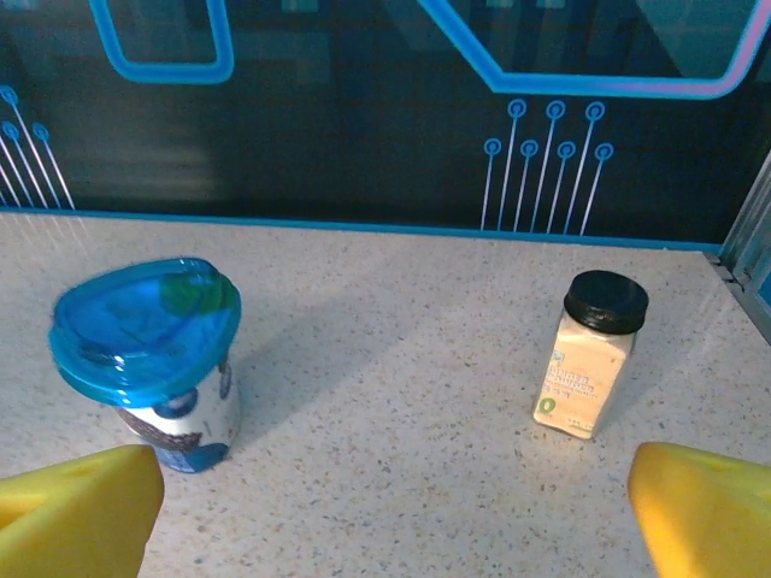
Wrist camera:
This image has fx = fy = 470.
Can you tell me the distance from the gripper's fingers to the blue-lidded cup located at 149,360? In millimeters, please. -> The blue-lidded cup located at 149,360 is located 173 millimeters from the end effector's fingertips.
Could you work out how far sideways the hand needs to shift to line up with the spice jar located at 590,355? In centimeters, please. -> The lateral shift required before the jaws line up with the spice jar located at 590,355 is 11.1 centimeters right.
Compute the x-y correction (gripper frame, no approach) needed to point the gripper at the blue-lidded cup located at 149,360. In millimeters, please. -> To center the blue-lidded cup located at 149,360 on the tool axis, the gripper moves 115 millimeters left and 55 millimeters down.
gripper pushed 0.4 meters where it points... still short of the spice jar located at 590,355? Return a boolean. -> false
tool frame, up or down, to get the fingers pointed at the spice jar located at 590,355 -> In gripper coordinates, pointing straight at the spice jar located at 590,355 requires the gripper to move down.
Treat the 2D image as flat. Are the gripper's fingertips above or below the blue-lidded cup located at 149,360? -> The gripper's fingertips appear below the blue-lidded cup located at 149,360 in the 2D image.
